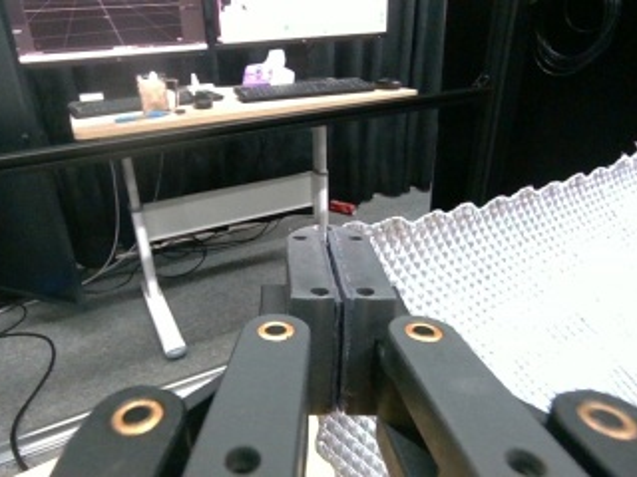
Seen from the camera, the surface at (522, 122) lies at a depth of 1.39 m.
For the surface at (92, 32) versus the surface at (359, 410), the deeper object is the surface at (92, 32).
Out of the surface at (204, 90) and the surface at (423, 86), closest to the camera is the surface at (204, 90).
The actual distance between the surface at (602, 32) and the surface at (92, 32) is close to 1.38 m.
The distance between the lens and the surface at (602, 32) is 1.18 m.
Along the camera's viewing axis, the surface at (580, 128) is 1.27 m out.
